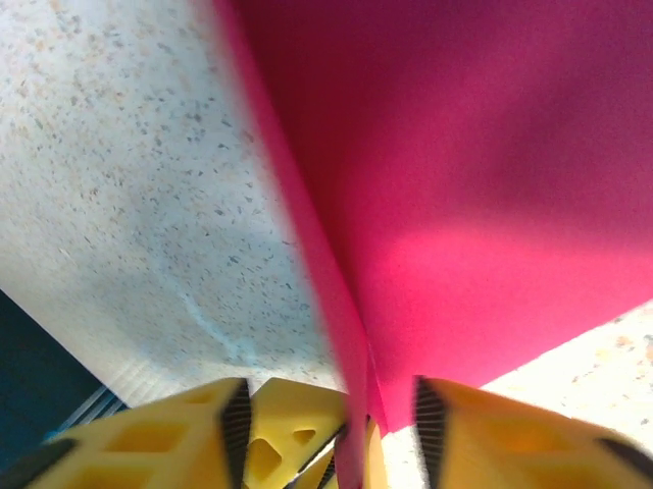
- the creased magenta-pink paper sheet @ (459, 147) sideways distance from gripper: right: 30 mm
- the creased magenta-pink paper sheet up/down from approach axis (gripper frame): up: 52 mm
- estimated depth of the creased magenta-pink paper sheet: 96 mm
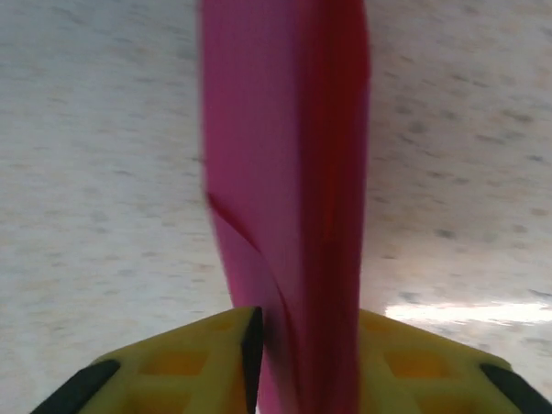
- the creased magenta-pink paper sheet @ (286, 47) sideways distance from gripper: left: 4 mm
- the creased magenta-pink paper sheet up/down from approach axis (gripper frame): up: 63 mm
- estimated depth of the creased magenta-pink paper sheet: 104 mm
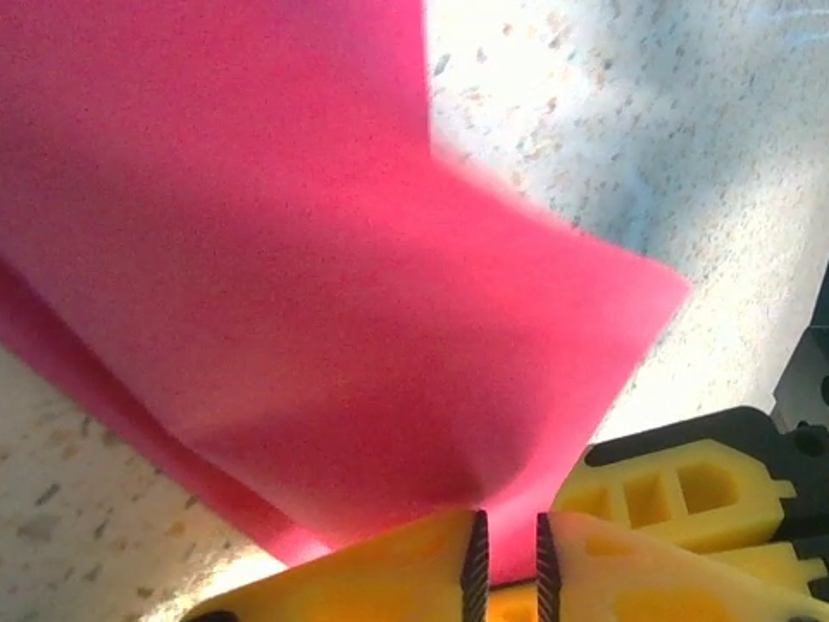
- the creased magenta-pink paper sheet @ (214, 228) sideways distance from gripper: left: 31 mm
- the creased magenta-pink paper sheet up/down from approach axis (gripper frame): up: 48 mm
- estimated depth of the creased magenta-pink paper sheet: 69 mm
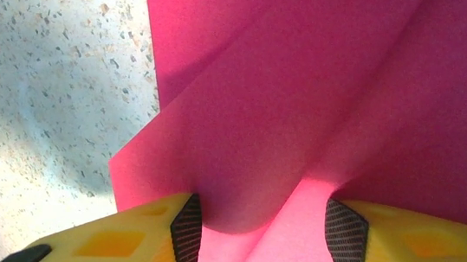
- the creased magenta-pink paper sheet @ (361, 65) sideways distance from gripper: right: 18 mm
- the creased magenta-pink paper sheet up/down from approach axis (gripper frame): up: 45 mm
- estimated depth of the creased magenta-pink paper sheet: 69 mm
